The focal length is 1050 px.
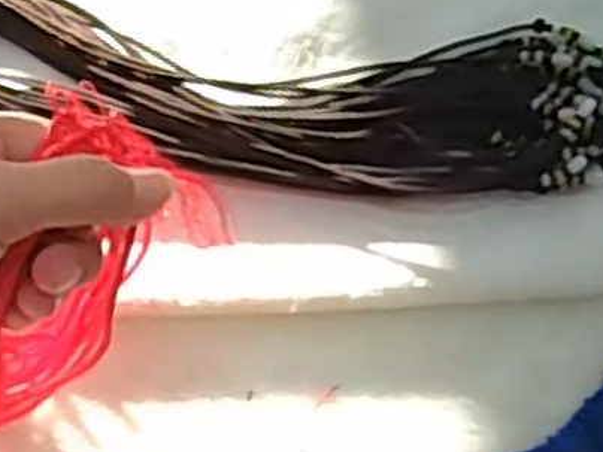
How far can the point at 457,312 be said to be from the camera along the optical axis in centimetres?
45.1

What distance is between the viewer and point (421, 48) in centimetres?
48.8

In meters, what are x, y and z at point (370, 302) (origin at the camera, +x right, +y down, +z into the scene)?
(0.029, 0.032, 0.448)

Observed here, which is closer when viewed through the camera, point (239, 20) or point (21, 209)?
point (21, 209)

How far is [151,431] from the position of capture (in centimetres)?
43.6

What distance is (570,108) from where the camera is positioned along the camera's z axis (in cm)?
45.9

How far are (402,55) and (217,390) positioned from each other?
0.573 feet

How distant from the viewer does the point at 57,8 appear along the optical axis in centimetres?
47.6

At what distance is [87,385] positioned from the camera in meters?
0.452

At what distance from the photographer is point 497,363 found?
0.451m

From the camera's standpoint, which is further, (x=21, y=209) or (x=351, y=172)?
(x=351, y=172)

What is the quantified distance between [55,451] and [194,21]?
0.665 ft

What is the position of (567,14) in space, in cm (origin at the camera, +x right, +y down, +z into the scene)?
(12.2, -9.8, 49.0)

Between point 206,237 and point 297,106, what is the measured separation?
0.074 m

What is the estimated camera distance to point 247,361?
0.449m

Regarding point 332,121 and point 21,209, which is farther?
point 332,121

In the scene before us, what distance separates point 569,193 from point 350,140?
0.317ft

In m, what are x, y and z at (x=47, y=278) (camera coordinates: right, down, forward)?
(-0.076, 0.016, 0.310)

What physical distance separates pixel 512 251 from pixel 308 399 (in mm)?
106

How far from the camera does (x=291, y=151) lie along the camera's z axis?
1.500ft

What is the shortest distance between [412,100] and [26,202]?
0.227m
